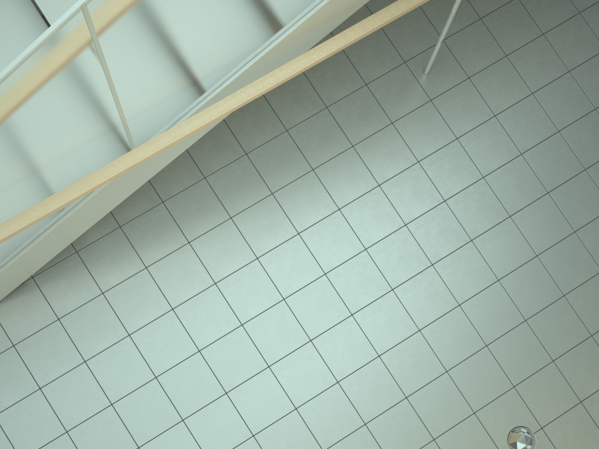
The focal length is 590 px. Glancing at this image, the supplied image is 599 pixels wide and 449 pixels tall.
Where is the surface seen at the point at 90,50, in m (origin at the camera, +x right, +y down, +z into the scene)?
(-0.85, -0.67, 2.69)

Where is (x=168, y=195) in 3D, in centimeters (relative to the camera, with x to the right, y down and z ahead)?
(-86, -18, 409)

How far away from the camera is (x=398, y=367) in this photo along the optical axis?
12.3ft

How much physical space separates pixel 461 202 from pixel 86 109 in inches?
97.4

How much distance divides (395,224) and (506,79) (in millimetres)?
1334

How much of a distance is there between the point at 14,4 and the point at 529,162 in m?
3.37

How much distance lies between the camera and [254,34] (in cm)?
328

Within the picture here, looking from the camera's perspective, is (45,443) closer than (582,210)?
Yes

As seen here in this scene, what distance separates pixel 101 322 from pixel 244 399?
1.04 m

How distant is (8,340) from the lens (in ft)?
11.8

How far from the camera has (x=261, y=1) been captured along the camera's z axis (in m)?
3.13

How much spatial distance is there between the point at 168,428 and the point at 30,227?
138 cm

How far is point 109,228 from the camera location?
13.0ft

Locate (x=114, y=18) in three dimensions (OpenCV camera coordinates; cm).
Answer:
(-73, -76, 264)

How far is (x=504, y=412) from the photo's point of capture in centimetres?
369

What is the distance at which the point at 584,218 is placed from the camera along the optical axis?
4277mm

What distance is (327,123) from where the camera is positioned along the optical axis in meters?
4.39

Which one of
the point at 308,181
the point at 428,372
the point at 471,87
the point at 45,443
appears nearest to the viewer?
the point at 45,443

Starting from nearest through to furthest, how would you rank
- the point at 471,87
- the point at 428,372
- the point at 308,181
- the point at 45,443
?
the point at 45,443, the point at 428,372, the point at 308,181, the point at 471,87

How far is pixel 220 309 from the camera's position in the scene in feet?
12.5

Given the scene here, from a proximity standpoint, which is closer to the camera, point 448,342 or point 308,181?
point 448,342

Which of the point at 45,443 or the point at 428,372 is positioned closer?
the point at 45,443

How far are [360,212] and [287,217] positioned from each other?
487 mm
